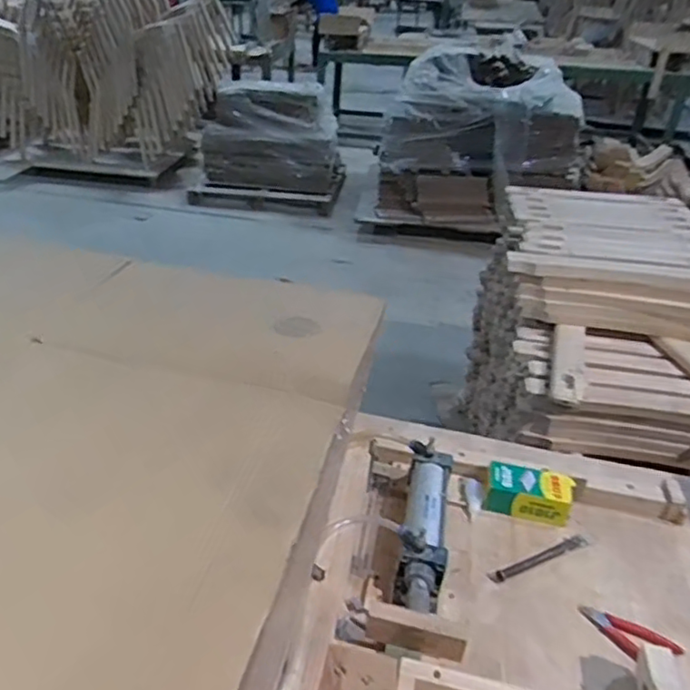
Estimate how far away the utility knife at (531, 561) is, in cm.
89.9
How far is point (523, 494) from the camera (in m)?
0.95
